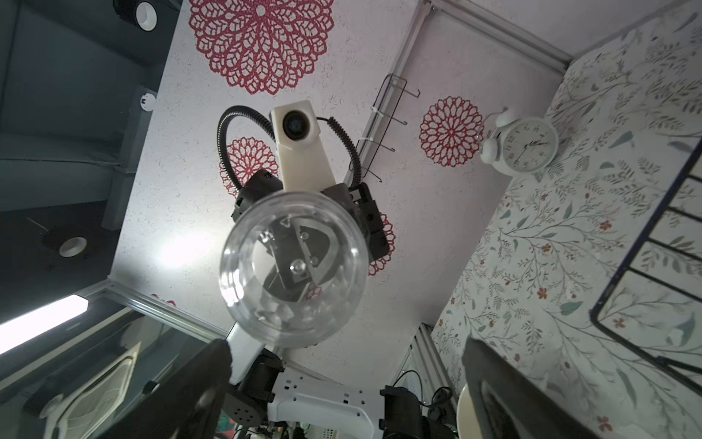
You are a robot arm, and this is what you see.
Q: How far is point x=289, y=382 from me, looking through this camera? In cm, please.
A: 42.2
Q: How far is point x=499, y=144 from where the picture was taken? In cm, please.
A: 49.1
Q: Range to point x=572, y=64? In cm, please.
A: 55.1
